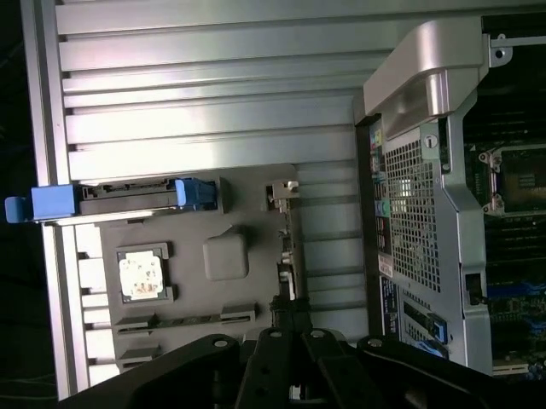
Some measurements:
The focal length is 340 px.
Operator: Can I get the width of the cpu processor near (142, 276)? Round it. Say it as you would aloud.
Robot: Five centimetres
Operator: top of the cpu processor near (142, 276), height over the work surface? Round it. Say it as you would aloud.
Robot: Two centimetres
